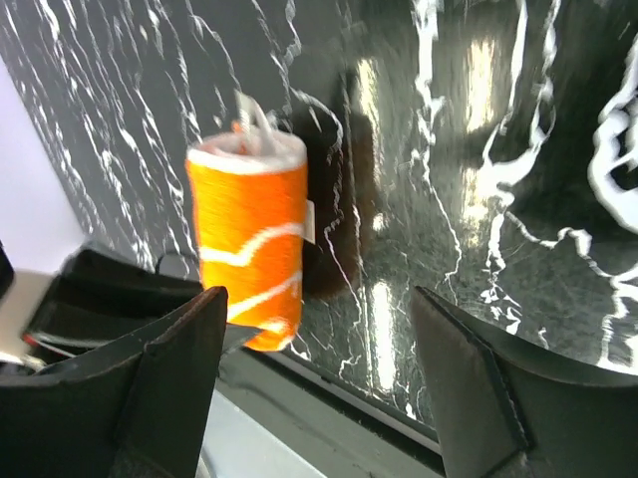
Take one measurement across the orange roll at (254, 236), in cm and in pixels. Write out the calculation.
Actual span ≈ 16.4 cm
Opposite edges: (238, 90), (268, 351)
Apparent span = √((268 − 238)² + (351 − 90)²) = 263 px
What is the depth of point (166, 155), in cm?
33.6
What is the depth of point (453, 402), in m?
0.103
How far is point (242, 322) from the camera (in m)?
0.228
